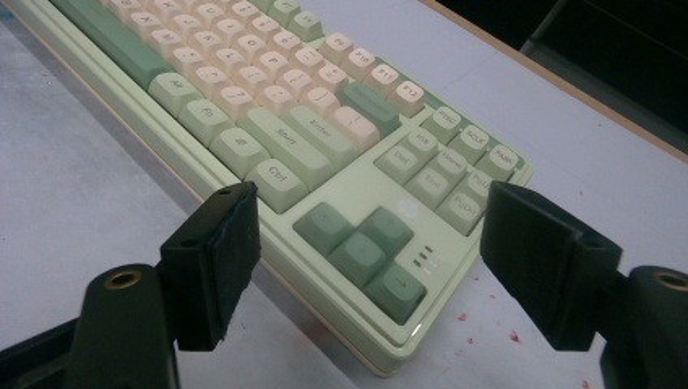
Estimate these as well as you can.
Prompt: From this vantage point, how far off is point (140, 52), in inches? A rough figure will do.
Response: 7 in

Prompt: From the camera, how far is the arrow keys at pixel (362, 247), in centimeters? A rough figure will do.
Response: 14 cm

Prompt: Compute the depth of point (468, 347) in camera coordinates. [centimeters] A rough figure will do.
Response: 16 cm

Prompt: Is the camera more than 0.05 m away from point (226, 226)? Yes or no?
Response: Yes

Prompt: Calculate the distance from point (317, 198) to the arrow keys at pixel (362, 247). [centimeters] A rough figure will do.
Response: 3 cm

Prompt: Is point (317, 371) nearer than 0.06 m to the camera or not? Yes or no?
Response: No

